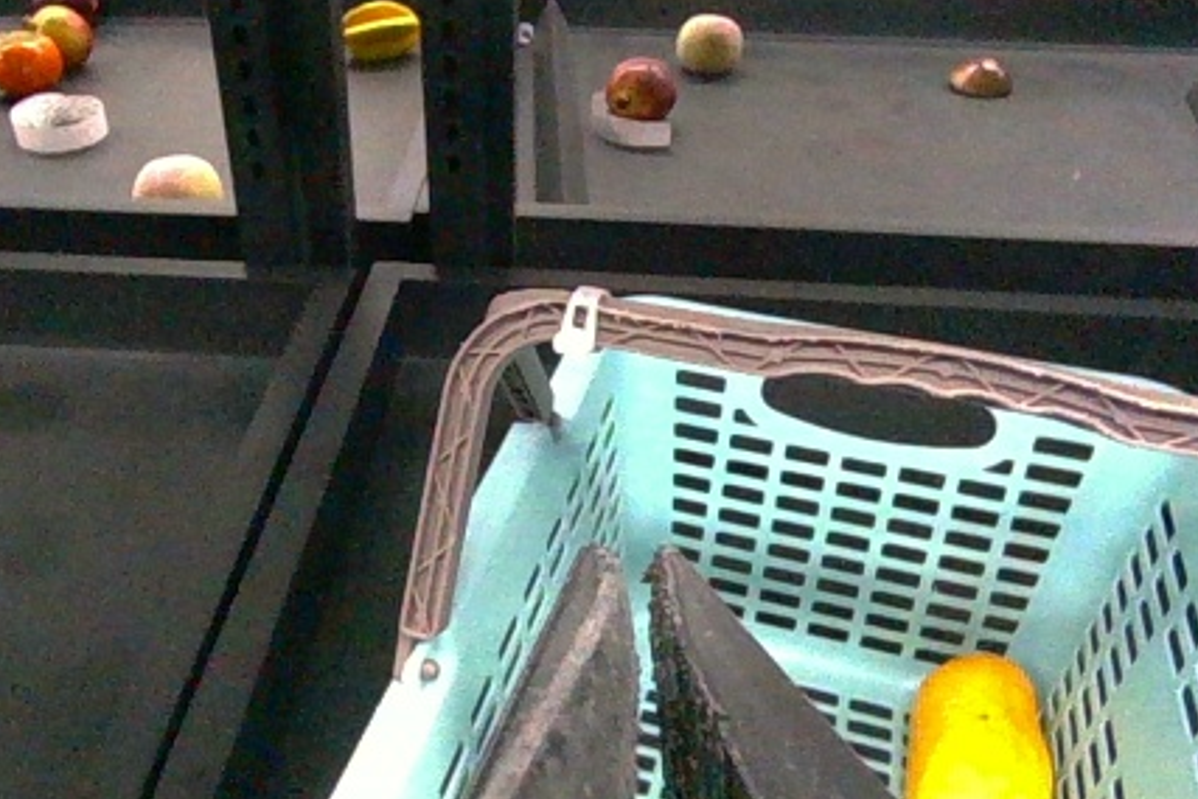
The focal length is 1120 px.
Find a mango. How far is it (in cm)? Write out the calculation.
Pixel: (983, 761)
Opposite edges: (904, 766), (1053, 766)
Size in the image = 1053 − 904 = 149 px
Physical size ≈ 6.3 cm
Depth = focal length × physical size / size in the image = 1120 × 6.3 / 149 = 47.4 cm
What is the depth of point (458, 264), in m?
0.862
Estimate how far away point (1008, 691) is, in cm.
52.3
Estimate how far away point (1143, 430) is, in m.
0.295
